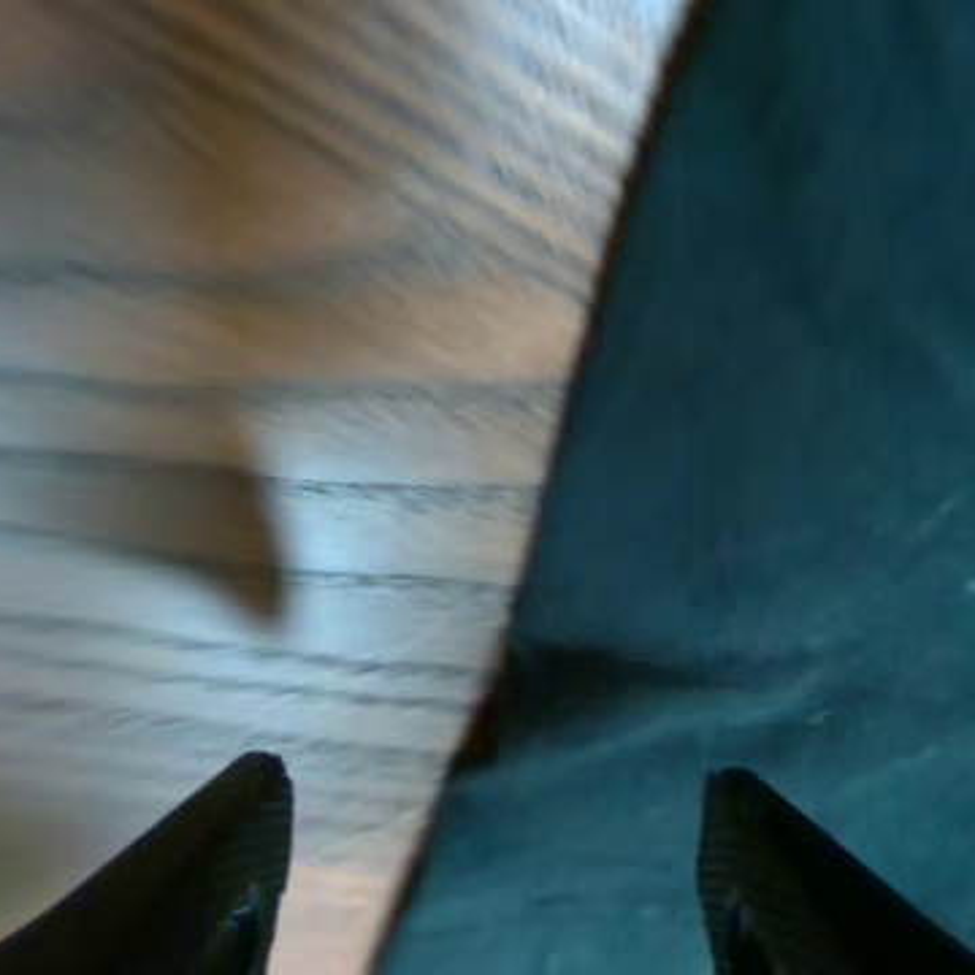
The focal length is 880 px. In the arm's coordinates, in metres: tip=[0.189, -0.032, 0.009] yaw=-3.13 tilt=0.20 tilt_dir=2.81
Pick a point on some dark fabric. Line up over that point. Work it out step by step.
Dark fabric: at (946, 570)
Spot straight below the gripper: (463, 665)
Error right in the image ~ 0.067 m
Error up in the image ~ 0.007 m
Image right, in the arm's axes = (cos(yaw), sin(yaw)) = (cos(-3.13), sin(-3.13)) = (-1.000, -0.012)
Image up, in the arm's axes = (-sin(yaw), cos(yaw)) = (0.012, -1.000)
Move = error right * image right + error up * image up = 0.067 * (-1.000, -0.012) + 0.007 * (0.012, -1.000) = (-0.067, -0.008) m
Target = tip + move = (0.189, -0.032) + (-0.067, -0.008) = (0.122, -0.040) m
Distance to move = sqrt((-0.067)**2 + (-0.008)**2) = 0.067 m
Lined up before moving (within 0.02 m)? 0.067 >= 0.02, so no
